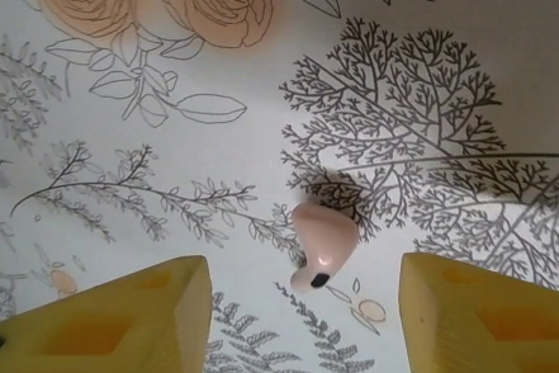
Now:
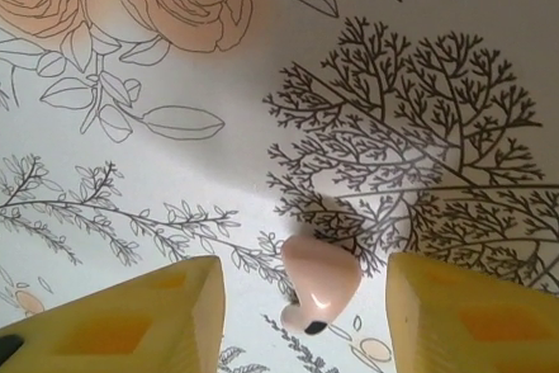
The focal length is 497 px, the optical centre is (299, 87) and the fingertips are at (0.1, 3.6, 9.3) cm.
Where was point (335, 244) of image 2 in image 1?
[338, 212]
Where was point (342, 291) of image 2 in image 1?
[343, 250]
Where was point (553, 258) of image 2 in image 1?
[516, 218]
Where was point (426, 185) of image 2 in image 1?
[412, 157]
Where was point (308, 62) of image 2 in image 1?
[316, 55]
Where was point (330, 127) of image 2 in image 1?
[333, 109]
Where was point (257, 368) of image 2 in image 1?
[268, 335]
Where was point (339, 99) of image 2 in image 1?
[341, 85]
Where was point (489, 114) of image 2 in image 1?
[460, 95]
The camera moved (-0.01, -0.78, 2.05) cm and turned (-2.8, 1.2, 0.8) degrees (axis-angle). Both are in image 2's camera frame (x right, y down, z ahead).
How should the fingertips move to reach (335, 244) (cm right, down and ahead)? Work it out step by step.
Same point in image 1: (338, 212)
Lens distortion: small
With the camera's turn undone = (338, 212) rotated by (2.8, -1.2, -0.8) degrees = (329, 186)
Parallax in y = 186 − 244 = -58 px
Pixels from centre = 186 − 87 = 99 px
Depth = (focal length × move down − pixels from centre × move ahead) ÷ parallax = (497 × (-0.78) − 99 × 2.05) ÷ (-58) = (-387.66 − 202.95) ÷ (-58) = -590.61 ÷ (-58) = 10.2 cm
Right of the camera = (x − centre x) × depth ÷ focal length = (335 − 299) × 10.2 ÷ 497 = 0.7 cm
Down from the camera = (y − centre y) × depth ÷ focal length = (244 − 87) × 10.2 ÷ 497 = 3.2 cm
Offset = (right, down, depth) − fingertips = (0.7, 3.2, 10.2) − (0.1, 3.6, 9.3) = (0.6, -0.4, 0.9) cm
Between the fingers? maybe
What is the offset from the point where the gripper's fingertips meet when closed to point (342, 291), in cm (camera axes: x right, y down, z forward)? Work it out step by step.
Same point in image 1: (343, 250)
Lens distortion: small
With the camera's turn undone = (343, 250) rotated by (2.8, -1.2, -0.8) degrees = (334, 223)
Parallax in y = 223 − 291 = -68 px
Pixels from centre = 223 − 87 = 136 px
Depth = (focal length × move down − pixels from centre × move ahead) ÷ parallax = (497 × (-0.78) − 136 × 2.05) ÷ (-68) = (-387.66 − 278.8) ÷ (-68) = -666.46 ÷ (-68) = 9.8 cm
Right of the camera = (x − centre x) × depth ÷ focal length = (342 − 299) × 9.8 ÷ 497 = 0.8 cm
Down from the camera = (y − centre y) × depth ÷ focal length = (291 − 87) × 9.8 ÷ 497 = 4.0 cm
Offset = (right, down, depth) − fingertips = (0.8, 4.0, 9.8) − (0.1, 3.6, 9.3) = (0.7, 0.4, 0.5) cm
Between the fingers? yes
